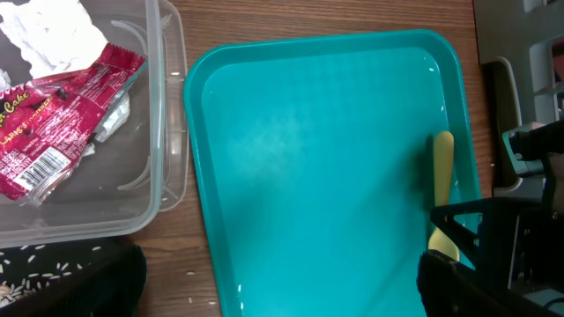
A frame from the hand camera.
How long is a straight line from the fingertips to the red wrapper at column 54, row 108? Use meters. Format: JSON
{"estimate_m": 0.205}
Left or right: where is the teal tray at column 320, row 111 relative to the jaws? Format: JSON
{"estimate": "right"}
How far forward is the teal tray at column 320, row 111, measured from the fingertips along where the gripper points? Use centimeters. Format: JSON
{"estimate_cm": 21.5}
